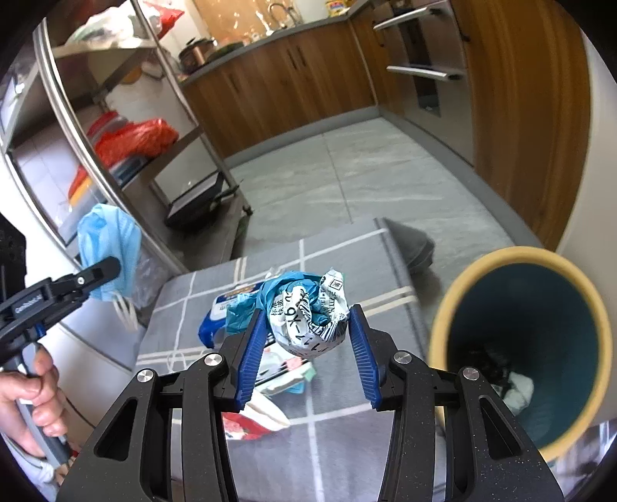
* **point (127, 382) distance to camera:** 50.5 centimeters
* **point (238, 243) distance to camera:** 91.5 centimeters
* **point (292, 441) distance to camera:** 20.1 centimeters
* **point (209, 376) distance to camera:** 6.8 centimeters
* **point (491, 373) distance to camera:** 28.1 centimeters
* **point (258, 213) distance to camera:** 101.6 centimeters
